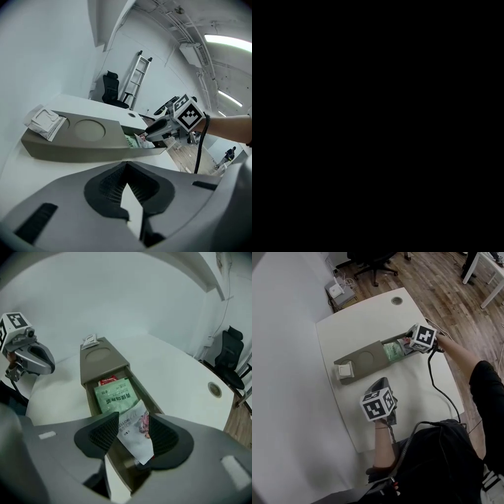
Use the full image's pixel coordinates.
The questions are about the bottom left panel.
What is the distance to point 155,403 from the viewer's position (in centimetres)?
12.6

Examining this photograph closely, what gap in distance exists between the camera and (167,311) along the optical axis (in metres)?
0.40

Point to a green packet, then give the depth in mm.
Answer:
(115, 396), 171 mm

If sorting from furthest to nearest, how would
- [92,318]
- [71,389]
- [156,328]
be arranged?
1. [156,328]
2. [92,318]
3. [71,389]

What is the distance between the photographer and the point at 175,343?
698mm

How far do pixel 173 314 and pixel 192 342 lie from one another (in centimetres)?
74.2

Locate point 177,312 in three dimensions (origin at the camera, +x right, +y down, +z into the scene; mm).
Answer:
(425, -568, 427)

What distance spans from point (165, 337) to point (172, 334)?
10.2 cm

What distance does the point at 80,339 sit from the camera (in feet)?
1.14

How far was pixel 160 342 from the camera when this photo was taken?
0.38 meters

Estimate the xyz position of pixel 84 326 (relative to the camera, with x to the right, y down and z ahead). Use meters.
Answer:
(-0.216, -0.256, 0.312)

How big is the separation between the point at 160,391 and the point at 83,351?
29.2cm

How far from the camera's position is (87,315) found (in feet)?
0.93

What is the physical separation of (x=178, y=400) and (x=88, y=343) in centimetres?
34.9

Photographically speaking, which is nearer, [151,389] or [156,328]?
[151,389]

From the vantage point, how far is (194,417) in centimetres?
13.1

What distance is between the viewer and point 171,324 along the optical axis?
50.1 centimetres

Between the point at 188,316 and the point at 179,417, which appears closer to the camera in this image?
the point at 179,417
